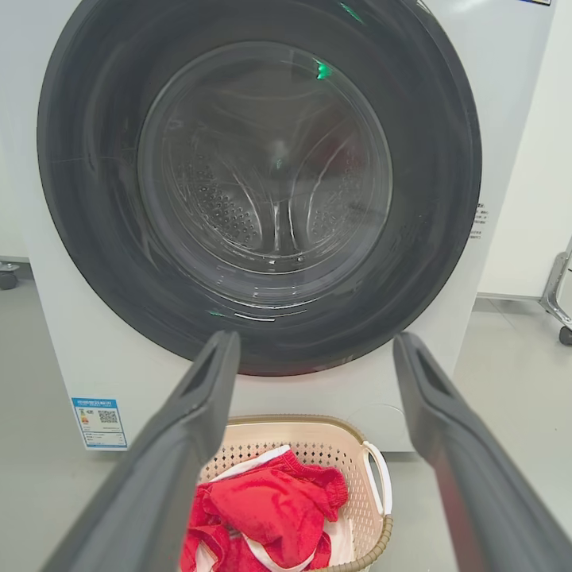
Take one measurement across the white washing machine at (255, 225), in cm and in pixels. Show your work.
True size ≈ 53.1 cm
Edge pixels: (22, 225), (492, 225)
Apparent size = 492 - 22 = 470 px
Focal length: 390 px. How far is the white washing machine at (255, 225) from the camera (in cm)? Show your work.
Distance from the camera = focal length × true size / apparent size = 390 × 53.1 / 470 = 44.1 cm
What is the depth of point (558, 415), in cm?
83.7
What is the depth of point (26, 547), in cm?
47.2
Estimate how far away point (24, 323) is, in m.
0.89
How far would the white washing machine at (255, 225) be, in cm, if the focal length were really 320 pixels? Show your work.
Distance from the camera = focal length × true size / apparent size = 320 × 53.1 / 470 = 36.2 cm
